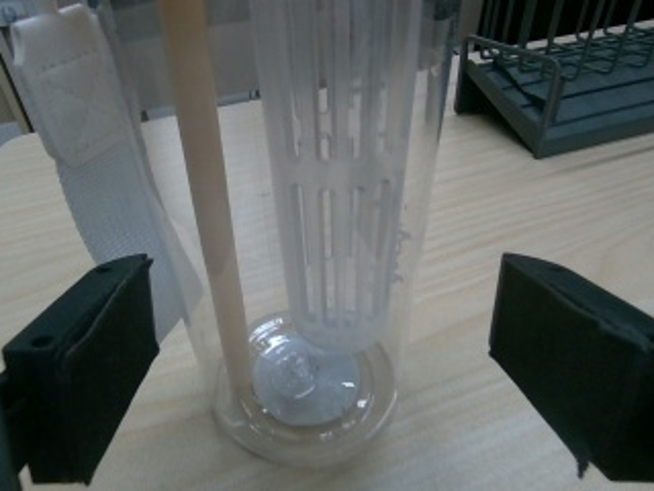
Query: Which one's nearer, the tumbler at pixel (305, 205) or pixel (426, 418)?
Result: the tumbler at pixel (305, 205)
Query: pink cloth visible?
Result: no
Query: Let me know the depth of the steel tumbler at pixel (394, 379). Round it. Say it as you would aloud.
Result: not in frame
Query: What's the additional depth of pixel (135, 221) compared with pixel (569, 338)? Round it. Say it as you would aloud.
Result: two inches
